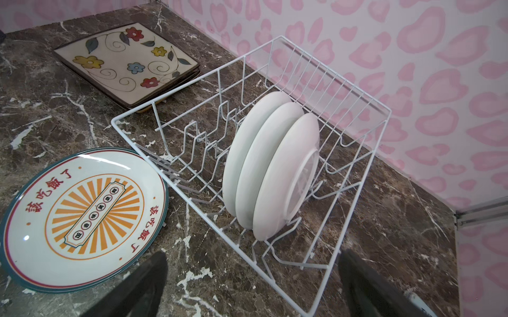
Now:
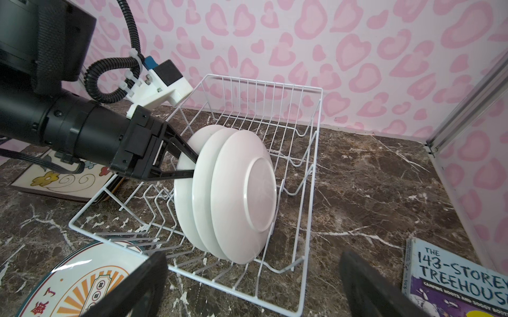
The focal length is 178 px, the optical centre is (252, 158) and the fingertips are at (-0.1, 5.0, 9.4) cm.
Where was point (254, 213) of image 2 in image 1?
[291, 201]
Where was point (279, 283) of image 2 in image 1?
[277, 271]
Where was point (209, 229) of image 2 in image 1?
[249, 194]
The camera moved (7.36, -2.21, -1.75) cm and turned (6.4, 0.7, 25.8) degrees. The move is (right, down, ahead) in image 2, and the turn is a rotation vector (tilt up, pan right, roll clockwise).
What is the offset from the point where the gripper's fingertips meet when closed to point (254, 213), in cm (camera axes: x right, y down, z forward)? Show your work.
In image 1: (291, 201)
Lens distortion: small
With the camera's turn undone = (291, 201) rotated by (-6.4, -0.7, -25.8) degrees = (309, 200)
Disparity in x = 309 - 254 = 55 px
Pixels from centre = 309 - 252 = 57 px
Depth = (focal length * move right - pixels from centre * move ahead) / disparity = (178 * 7.36 - 57 * (-1.75)) / 55 = (1310.08 - (-99.75)) / 55 = 1409.83 / 55 = 25.6 cm
Right of the camera ~ 0.4 cm
Down from the camera ~ 7.4 cm
Offset = (right, down, depth) - fingertips = (0.4, 7.4, 25.6) - (-0.1, 5.0, 9.4) = (0.5, 2.4, 16.2) cm
Between the fingers? no
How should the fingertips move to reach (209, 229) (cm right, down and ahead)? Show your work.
In image 1: (249, 194)
Lens distortion: small
With the camera's turn undone = (249, 194) rotated by (-6.4, -0.7, -25.8) degrees = (268, 213)
Disparity in x = 268 - 209 = 59 px
Pixels from centre = 268 - 252 = 16 px
Depth = (focal length * move right - pixels from centre * move ahead) / disparity = (178 * 7.36 - 16 * (-1.75)) / 59 = (1310.08 - (-28)) / 59 = 1338.08 / 59 = 22.7 cm
Right of the camera ~ -5.4 cm
Down from the camera ~ 8.4 cm
Offset = (right, down, depth) - fingertips = (-5.4, 8.4, 22.7) - (-0.1, 5.0, 9.4) = (-5.3, 3.4, 13.3) cm
Between the fingers? no
